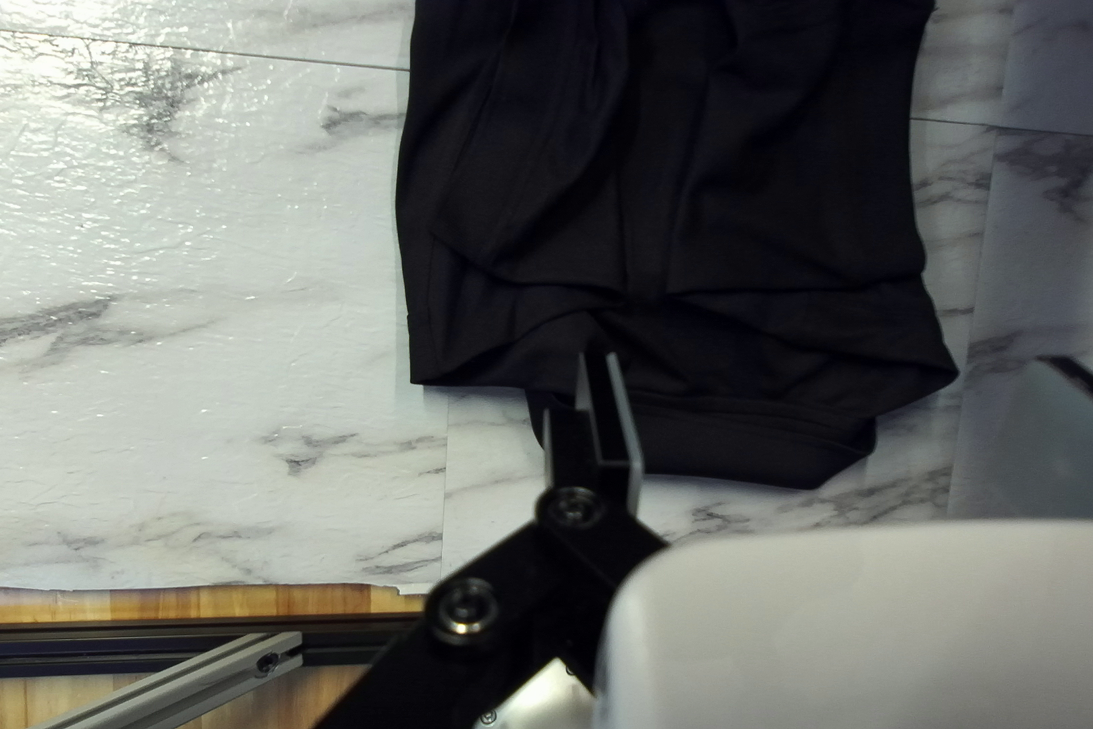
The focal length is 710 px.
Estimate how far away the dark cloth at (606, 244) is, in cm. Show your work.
Actual span ~ 27.8 cm
Opposite edges: (400, 244), (921, 244)
Span in pixels = 921 - 400 = 521 px
Distance = focal length * actual span / span in pixels = 710 * 27.8 / 521 = 37.9 cm
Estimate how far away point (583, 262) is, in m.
0.374
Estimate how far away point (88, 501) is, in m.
0.364
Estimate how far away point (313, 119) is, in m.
0.355
